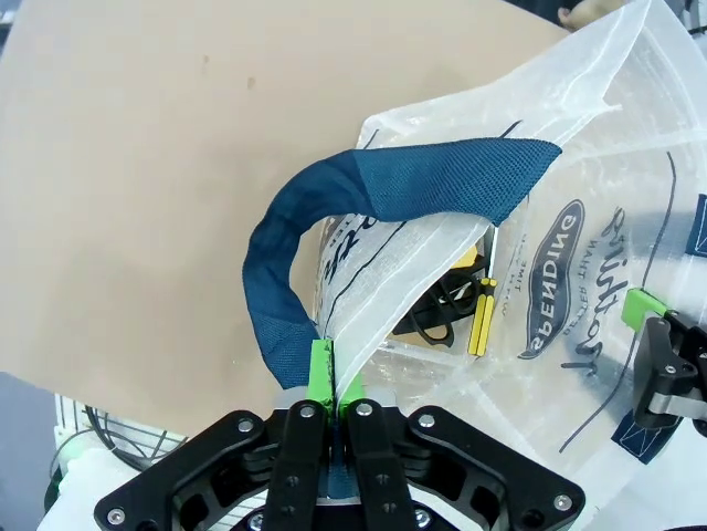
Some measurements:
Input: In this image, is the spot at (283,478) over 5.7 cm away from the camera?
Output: Yes.
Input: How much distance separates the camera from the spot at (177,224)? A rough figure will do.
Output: About 39 cm.
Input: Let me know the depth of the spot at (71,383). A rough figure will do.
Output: About 40 cm.
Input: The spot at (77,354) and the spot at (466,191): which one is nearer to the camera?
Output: The spot at (466,191).
